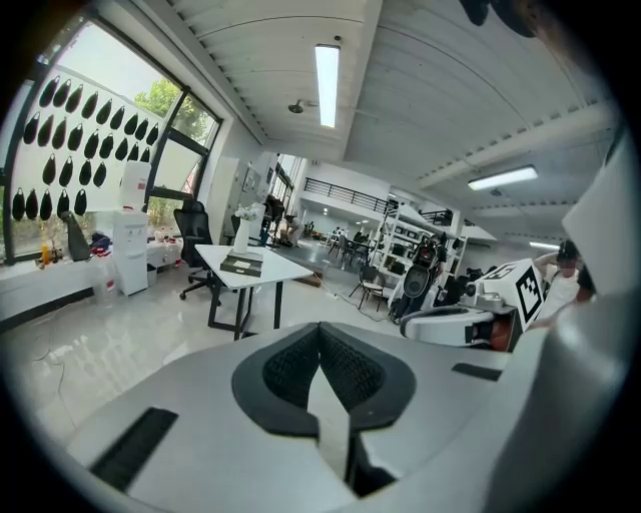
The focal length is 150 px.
distance camera to pixel (390, 254) ... 2.93 meters
range to the distant table at (263, 277) ... 0.87 meters
